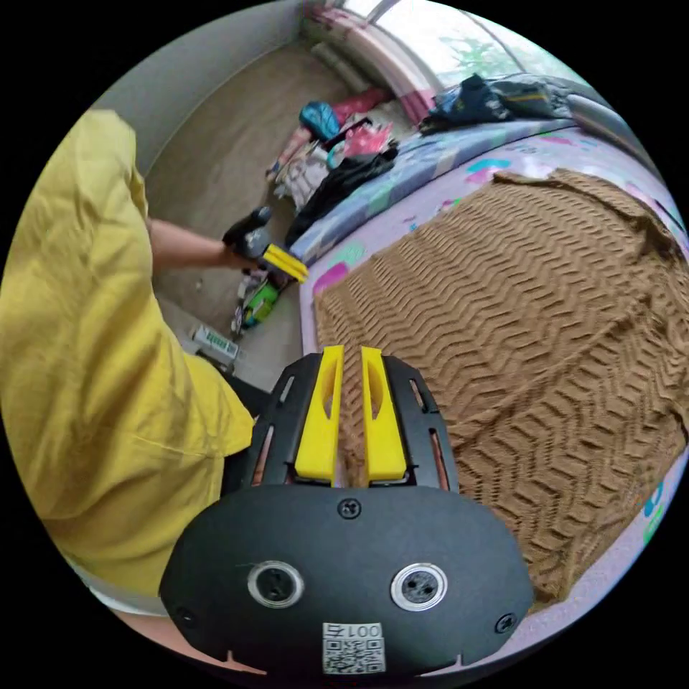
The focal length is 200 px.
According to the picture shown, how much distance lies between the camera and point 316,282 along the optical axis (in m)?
0.496

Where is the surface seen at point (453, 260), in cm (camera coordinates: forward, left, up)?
(25.8, -16.1, 13.7)

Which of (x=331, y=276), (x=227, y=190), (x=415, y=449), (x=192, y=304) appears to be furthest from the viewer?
(x=192, y=304)

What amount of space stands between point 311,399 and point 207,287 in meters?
2.774

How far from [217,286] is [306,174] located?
5.758ft

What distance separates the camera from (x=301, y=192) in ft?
3.741

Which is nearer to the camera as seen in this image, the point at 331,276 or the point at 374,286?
the point at 374,286

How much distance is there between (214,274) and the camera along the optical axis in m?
2.044

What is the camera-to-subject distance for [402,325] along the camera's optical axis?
0.260 m

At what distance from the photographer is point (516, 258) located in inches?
7.56

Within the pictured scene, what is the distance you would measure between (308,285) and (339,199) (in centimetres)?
43.8

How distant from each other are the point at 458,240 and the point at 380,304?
0.171 metres

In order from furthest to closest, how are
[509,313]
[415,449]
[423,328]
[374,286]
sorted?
1. [374,286]
2. [423,328]
3. [509,313]
4. [415,449]

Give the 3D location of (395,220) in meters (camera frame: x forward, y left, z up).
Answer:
(0.425, -0.122, 0.321)

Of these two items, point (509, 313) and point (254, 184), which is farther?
point (254, 184)

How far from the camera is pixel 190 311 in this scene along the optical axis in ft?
7.278

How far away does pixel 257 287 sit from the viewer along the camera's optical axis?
2138 mm

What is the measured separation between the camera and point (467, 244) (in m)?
0.250

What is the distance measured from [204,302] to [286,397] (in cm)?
286.9

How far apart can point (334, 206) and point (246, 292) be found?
6.333 feet

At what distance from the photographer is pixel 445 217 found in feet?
1.037

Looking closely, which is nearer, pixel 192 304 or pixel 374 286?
pixel 374 286

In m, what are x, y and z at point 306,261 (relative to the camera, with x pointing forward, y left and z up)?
(0.578, 0.118, 0.277)
